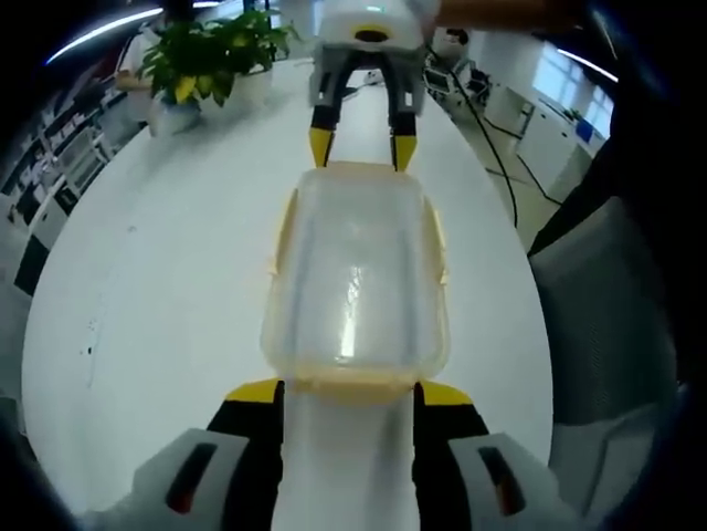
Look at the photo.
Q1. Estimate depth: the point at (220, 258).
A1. 9.1 inches.

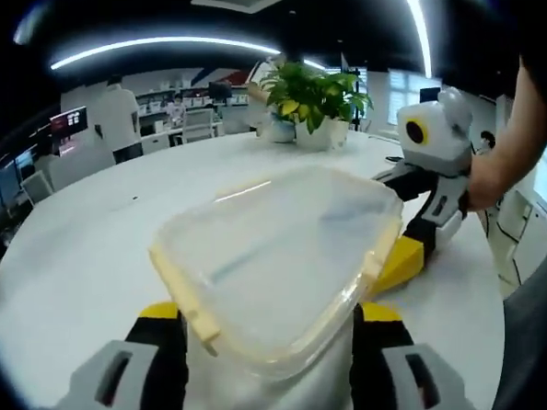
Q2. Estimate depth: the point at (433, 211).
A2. 4.6 inches.

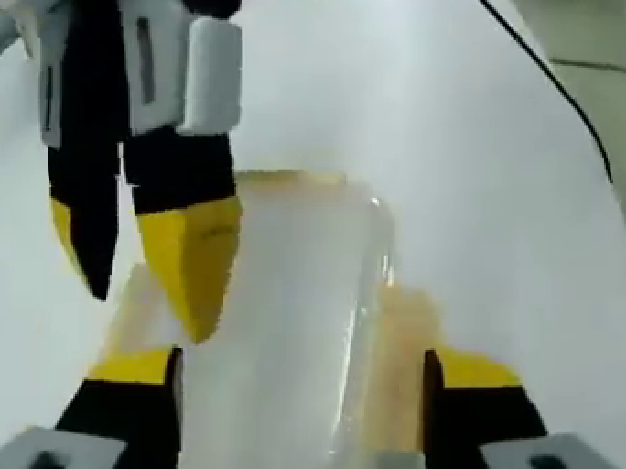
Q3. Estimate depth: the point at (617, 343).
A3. 6.8 inches.

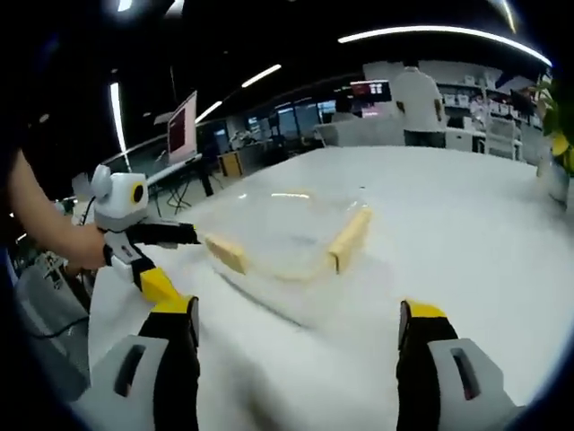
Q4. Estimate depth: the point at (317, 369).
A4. 4.2 inches.

